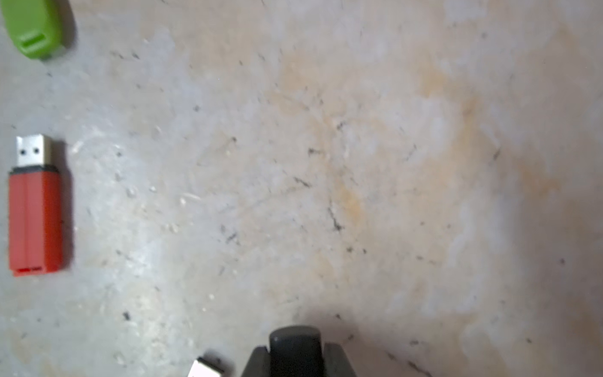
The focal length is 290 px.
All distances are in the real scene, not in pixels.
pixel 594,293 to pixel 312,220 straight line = 0.11 metres
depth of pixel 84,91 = 0.13 metres
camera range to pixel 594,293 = 0.11 metres
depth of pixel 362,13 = 0.13 metres
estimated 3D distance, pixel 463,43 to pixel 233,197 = 0.11 metres
